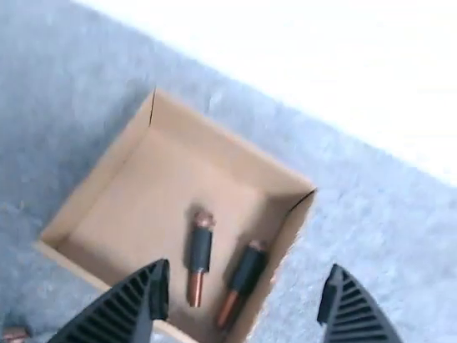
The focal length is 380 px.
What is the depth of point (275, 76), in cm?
36.2
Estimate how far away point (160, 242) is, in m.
0.309
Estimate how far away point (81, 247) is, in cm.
29.7
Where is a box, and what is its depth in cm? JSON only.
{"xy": [133, 196], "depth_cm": 31.8}
